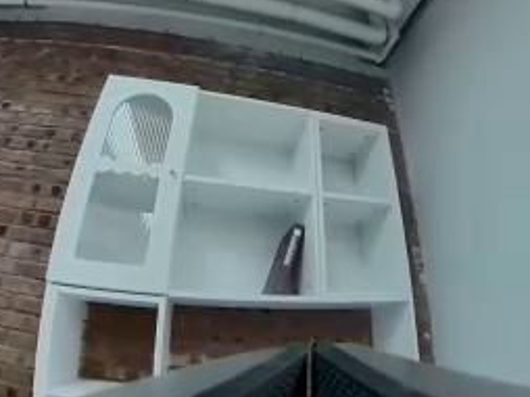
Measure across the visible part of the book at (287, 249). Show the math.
Physical size ≈ 22.9 cm
Edge pixels: (280, 296), (292, 224)
Size in pixels = √((292 − 280)² + (296 − 224)²) = 73 px
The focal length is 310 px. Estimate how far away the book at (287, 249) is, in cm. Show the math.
Depth = focal length × physical size ÷ size in pixels = 310 × 22.9 ÷ 73 = 97.2 cm
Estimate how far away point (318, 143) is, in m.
1.055
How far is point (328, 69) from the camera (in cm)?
172.0
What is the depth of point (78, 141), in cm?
109.8
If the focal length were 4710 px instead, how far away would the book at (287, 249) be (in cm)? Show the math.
Depth = focal length × physical size ÷ size in pixels = 4710 × 22.9 ÷ 73 = 1477.5 cm
